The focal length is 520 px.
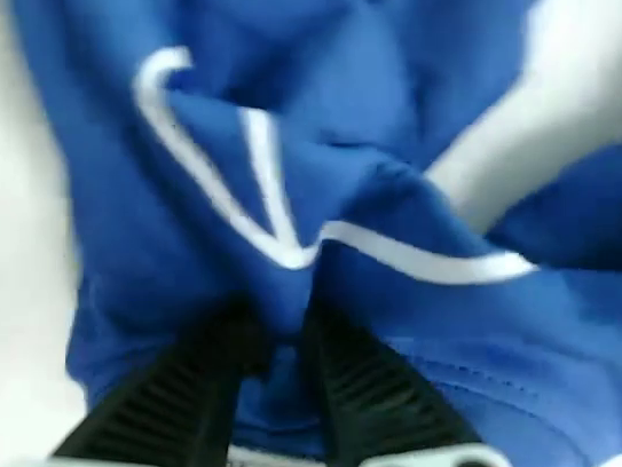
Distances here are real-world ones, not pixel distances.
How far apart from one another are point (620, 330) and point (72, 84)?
132 millimetres

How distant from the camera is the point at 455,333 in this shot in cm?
11.8

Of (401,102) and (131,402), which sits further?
(401,102)

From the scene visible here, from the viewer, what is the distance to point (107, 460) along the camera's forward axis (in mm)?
79

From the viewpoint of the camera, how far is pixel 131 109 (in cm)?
11.3

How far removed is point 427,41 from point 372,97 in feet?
0.058

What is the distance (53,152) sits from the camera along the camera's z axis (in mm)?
132

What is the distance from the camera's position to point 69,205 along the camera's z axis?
0.448ft

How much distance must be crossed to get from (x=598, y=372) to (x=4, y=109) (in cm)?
15.4

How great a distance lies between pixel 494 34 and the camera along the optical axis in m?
0.112

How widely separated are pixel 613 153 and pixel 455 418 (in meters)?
0.073

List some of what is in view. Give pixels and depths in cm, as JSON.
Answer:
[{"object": "crumpled blue shirt", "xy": [395, 87], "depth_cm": 11.6}]

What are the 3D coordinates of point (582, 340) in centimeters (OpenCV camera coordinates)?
(5.8, 2.3, 11.3)

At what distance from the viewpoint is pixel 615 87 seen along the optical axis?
12.1cm

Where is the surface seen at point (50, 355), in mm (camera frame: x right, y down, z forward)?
(-77, 36, 152)

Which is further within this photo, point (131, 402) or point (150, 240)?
point (150, 240)

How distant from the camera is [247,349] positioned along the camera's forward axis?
0.378 feet
